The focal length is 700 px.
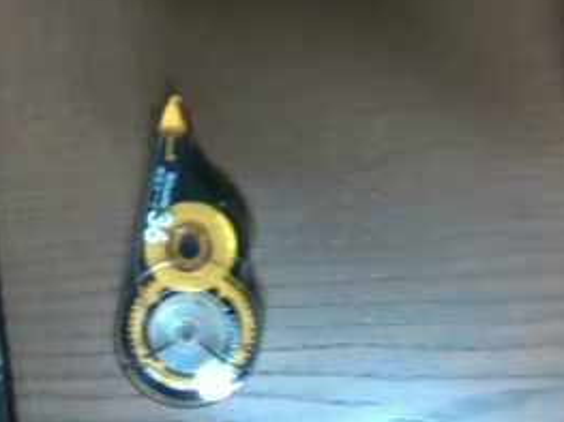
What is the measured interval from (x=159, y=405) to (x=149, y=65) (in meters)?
0.115

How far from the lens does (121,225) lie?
9.31 inches

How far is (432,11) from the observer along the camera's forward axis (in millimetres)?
226

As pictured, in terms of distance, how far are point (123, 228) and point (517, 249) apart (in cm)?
13.2

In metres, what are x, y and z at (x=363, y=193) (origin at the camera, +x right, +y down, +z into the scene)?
(0.027, -0.006, 0.231)

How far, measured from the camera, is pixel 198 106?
0.762 ft

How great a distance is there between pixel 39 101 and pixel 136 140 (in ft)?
0.115

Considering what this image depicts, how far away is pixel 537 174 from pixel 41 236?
167 millimetres

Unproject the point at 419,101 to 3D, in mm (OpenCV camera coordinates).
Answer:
(45, -36, 228)

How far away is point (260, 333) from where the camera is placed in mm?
235

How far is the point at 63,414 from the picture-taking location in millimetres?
242

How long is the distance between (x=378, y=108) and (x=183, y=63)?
0.218 ft

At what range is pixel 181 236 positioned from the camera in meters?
0.222

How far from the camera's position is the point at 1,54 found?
23.5 cm

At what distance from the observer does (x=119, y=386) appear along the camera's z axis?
0.788 ft

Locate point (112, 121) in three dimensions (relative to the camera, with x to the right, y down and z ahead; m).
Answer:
(-0.056, -0.030, 0.234)

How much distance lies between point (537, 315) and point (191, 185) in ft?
0.400

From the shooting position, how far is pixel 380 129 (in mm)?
229
